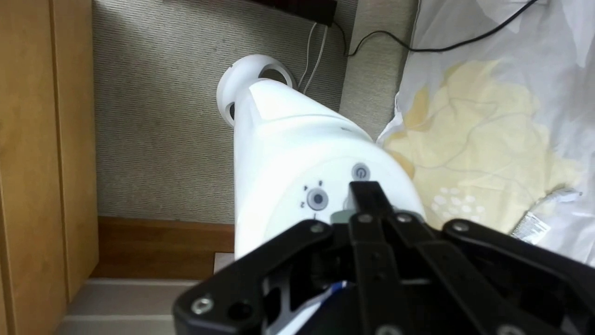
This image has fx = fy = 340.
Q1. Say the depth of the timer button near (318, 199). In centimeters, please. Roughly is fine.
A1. About 19 cm

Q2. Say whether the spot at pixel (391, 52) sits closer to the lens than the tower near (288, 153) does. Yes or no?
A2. No

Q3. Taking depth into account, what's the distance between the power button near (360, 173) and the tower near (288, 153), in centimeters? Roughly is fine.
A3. About 4 cm

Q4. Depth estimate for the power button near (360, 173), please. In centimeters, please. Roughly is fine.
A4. About 20 cm

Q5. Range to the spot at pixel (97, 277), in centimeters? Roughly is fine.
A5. About 114 cm

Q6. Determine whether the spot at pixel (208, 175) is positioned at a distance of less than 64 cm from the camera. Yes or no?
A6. No

